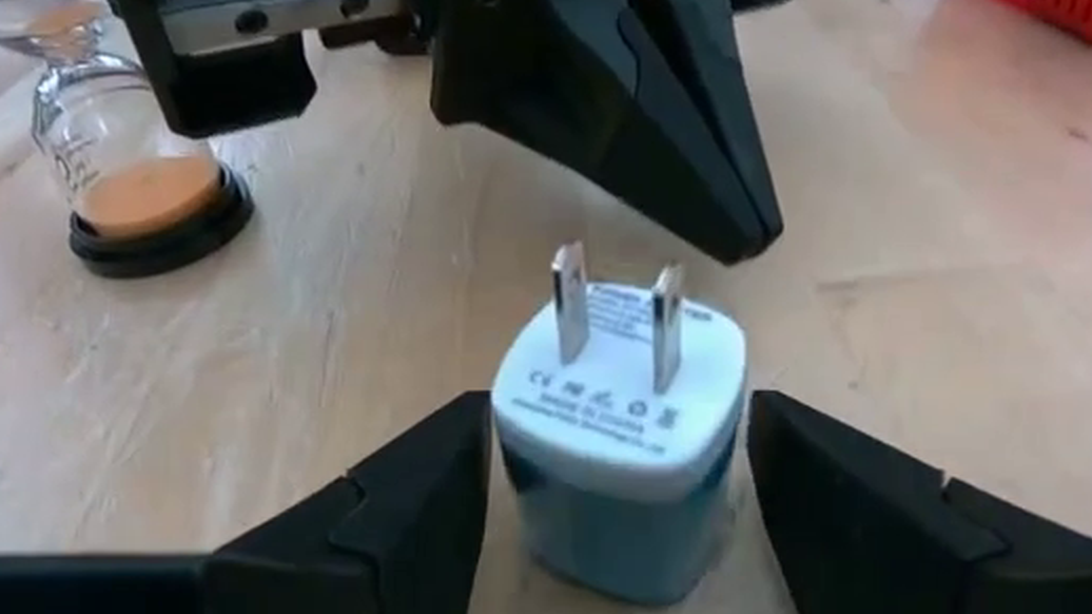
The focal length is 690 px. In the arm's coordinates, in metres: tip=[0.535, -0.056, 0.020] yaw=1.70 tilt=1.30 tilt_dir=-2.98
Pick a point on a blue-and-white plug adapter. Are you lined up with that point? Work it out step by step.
Blue-and-white plug adapter: at (616, 435)
Going straight down, the gripper lands at: (620, 418)
Offset right in the picture ≈ -0.001 m
Offset up in the picture ≈ -0.022 m
Picture right, in the arm's axes = (cos(yaw), sin(yaw)) = (cos(1.70), sin(1.70)) = (-0.129, 0.992)
Picture up, in the arm's axes = (-sin(yaw), cos(yaw)) = (-0.992, -0.129)
Move = offset right × picture right + offset up × picture up = -0.001 × (-0.129, 0.992) + (-0.022) × (-0.992, -0.129) = (0.022, 0.002) m
Target = tip + move = (0.535, -0.056) + (0.022, 0.002) = (0.557, -0.054) m
Length of the move = √(0.022² + 0.002²) = 0.022 m
Lined up (within 0.02 m)? 0.022 ≥ 0.02, so no
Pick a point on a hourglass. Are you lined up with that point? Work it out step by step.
Hourglass: at (129, 169)
Going straight down, the gripper lands at: (620, 418)
Offset right in the picture ≈ -0.118 m
Offset up in the picture ≈ 0.081 m
Picture right, in the arm's axes = (cos(yaw), sin(yaw)) = (cos(1.70), sin(1.70)) = (-0.129, 0.992)
Picture up, in the arm's axes = (-sin(yaw), cos(yaw)) = (-0.992, -0.129)
Move = offset right × picture right + offset up × picture up = -0.118 × (-0.129, 0.992) + 0.081 × (-0.992, -0.129) = (-0.065, -0.128) m
Target = tip + move = (0.535, -0.056) + (-0.065, -0.128) = (0.470, -0.184) m
Length of the move = √((-0.065)² + (-0.128)²) = 0.144 m
Lined up (within 0.02 m)? 0.144 ≥ 0.02, so no
